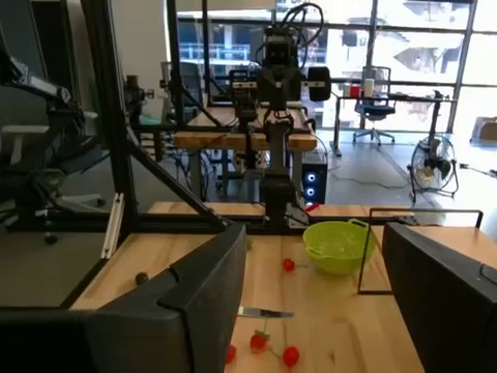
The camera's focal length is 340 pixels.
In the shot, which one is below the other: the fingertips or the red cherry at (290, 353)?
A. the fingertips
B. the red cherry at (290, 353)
B
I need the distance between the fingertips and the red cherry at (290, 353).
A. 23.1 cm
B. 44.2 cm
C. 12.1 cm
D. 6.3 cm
B
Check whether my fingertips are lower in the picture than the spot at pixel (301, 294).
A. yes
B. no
B
